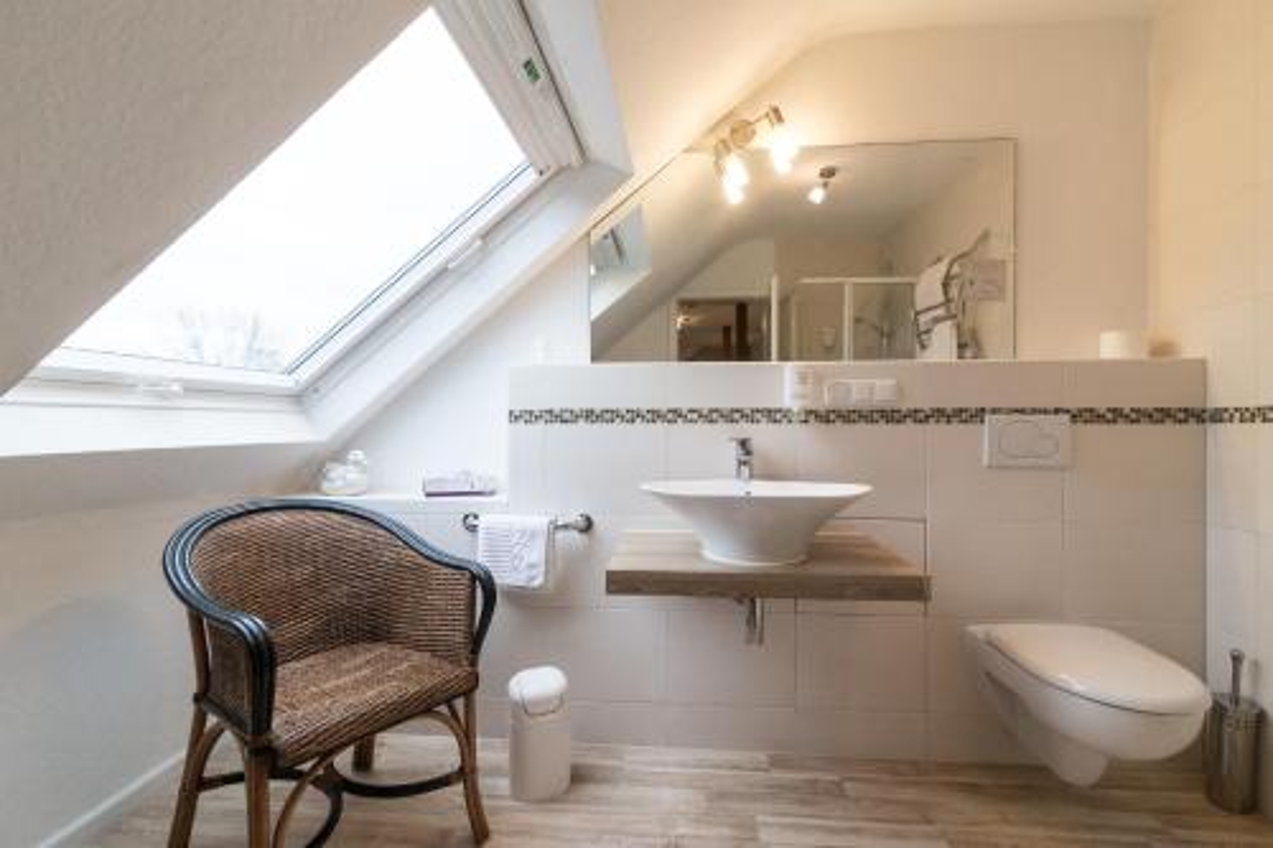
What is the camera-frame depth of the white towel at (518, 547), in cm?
181.7
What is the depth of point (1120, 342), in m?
1.87
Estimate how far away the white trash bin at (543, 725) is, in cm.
162.6
